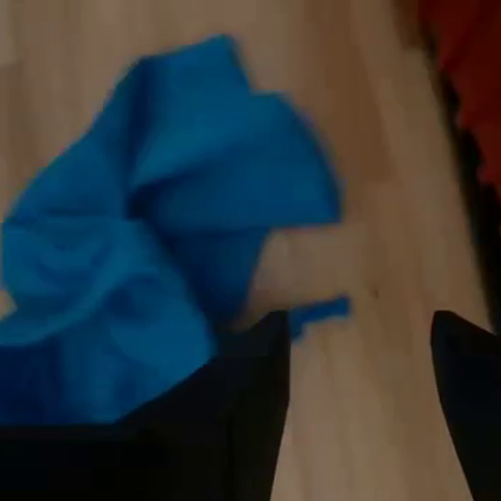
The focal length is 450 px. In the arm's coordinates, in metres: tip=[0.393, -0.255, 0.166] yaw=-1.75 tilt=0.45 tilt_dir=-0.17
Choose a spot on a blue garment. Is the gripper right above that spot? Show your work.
Blue garment: pixel (135, 265)
Going straight down, the gripper lands at: (333, 308)
Offset right in the image ≈ -0.089 m
Offset up in the image ≈ 0.022 m
Image right, in the arm's axes = (cos(yaw), sin(yaw)) = (cos(-1.75), sin(-1.75)) = (-0.178, -0.984)
Image up, in the arm's axes = (-sin(yaw), cos(yaw)) = (0.984, -0.178)
Move = offset right × image right + offset up × image up = -0.089 × (-0.178, -0.984) + 0.022 × (0.984, -0.178) = (0.037, 0.084) m
Target = tip + move = (0.393, -0.255) + (0.037, 0.084) = (0.430, -0.171) m
Length of the move = √(0.037² + 0.084²) = 0.092 m
Lined up (within 0.02 m)? 0.092 ≥ 0.02, so no
